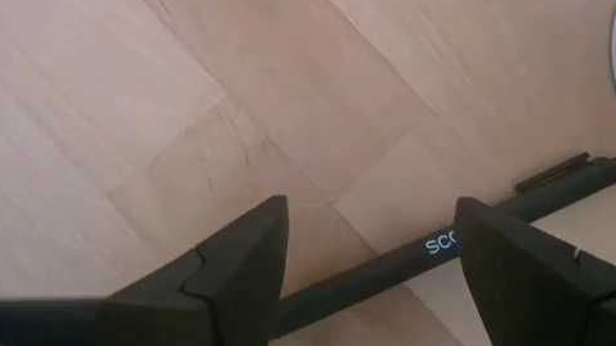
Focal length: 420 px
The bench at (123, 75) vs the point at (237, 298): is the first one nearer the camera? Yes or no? no
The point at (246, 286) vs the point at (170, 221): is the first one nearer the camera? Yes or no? yes
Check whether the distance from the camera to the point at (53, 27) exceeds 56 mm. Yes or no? yes
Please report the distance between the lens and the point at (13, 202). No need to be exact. The camera is 125 mm from the point at (13, 202).
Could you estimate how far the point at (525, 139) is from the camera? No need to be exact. Estimated at 139 mm.
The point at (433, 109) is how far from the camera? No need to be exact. The camera is 137 mm from the point at (433, 109).
